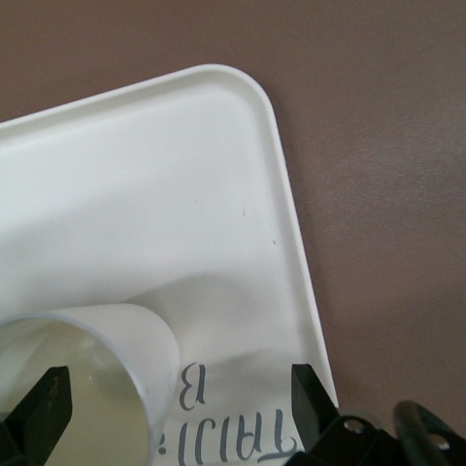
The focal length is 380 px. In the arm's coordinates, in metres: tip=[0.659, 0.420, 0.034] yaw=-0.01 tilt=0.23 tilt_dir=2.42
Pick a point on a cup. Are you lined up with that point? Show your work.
Cup: pixel (117, 349)
Spot straight below the gripper: (180, 371)
Gap right in the image ≈ -0.014 m
Gap up in the image ≈ 0.018 m
Image right, in the arm's axes = (cos(yaw), sin(yaw)) = (cos(-0.01), sin(-0.01)) = (1.000, -0.010)
Image up, in the arm's axes = (-sin(yaw), cos(yaw)) = (0.010, 1.000)
Move = gap right × image right + gap up × image up = -0.014 × (1.000, -0.010) + 0.018 × (0.010, 1.000) = (-0.014, 0.018) m
Goal = tip + move = (0.659, 0.420) + (-0.014, 0.018) = (0.645, 0.438) m
Distance to move = √((-0.014)² + 0.018²) = 0.023 m
Lined up (within 0.02 m)? 0.023 ≥ 0.02, so no
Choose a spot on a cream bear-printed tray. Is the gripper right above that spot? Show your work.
Cream bear-printed tray: pixel (143, 193)
Spot straight below the gripper: (180, 371)
Gap right in the image ≈ -0.027 m
Gap up in the image ≈ 0.084 m
Image right, in the arm's axes = (cos(yaw), sin(yaw)) = (cos(-0.01), sin(-0.01)) = (1.000, -0.010)
Image up, in the arm's axes = (-sin(yaw), cos(yaw)) = (0.010, 1.000)
Move = gap right × image right + gap up × image up = -0.027 × (1.000, -0.010) + 0.084 × (0.010, 1.000) = (-0.026, 0.084) m
Goal = tip + move = (0.659, 0.420) + (-0.026, 0.084) = (0.633, 0.504) m
Distance to move = √((-0.026)² + 0.084²) = 0.088 m
Lined up (within 0.02 m)? 0.088 ≥ 0.02, so no
